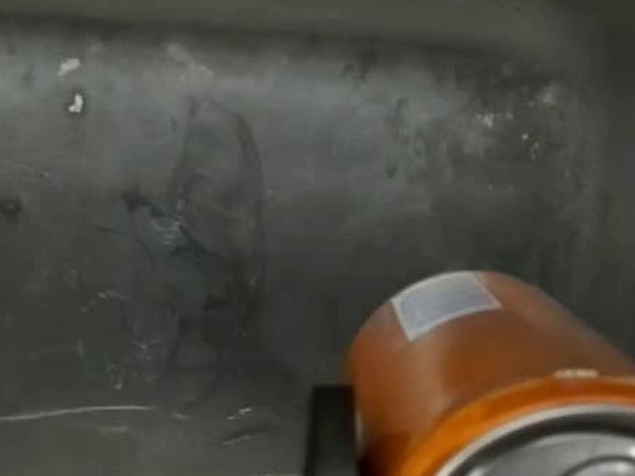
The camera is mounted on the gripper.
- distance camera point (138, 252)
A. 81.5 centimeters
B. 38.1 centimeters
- B
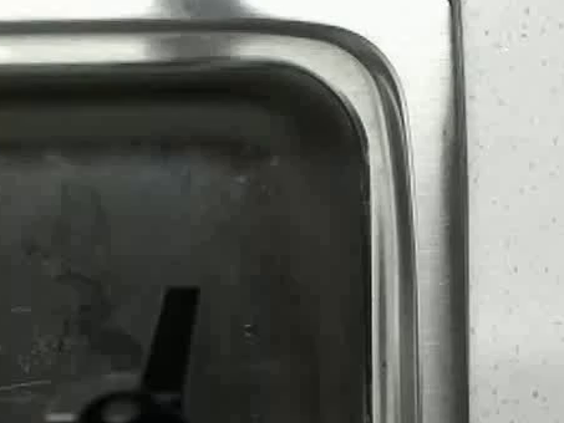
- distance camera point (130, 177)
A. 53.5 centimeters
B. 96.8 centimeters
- A
